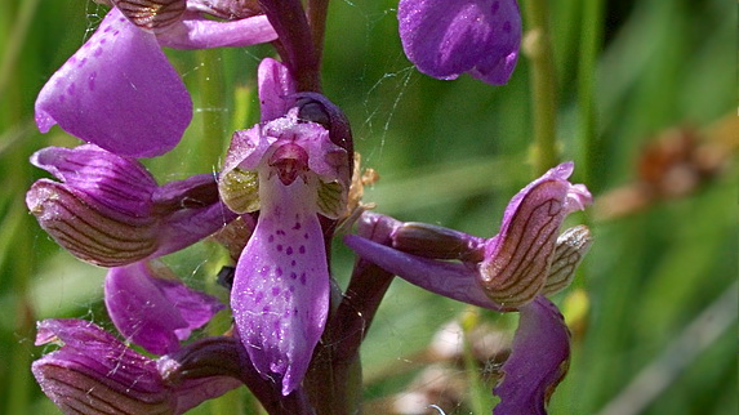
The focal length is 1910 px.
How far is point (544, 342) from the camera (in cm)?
13.5
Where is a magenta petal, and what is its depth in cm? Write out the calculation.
Pixel: (283, 285)
Edge pixels: (283, 393), (290, 184)
Span in pixels = √((290 − 283)² + (393 − 184)²) = 209 px
Real span ≈ 1.4 cm
Distance = focal length × real span / span in pixels = 1910 × 1.4 / 209 = 12.8 cm
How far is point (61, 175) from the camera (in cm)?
13.6
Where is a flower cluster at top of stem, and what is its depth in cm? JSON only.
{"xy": [283, 215], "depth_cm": 12.8}
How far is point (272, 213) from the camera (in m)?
0.128
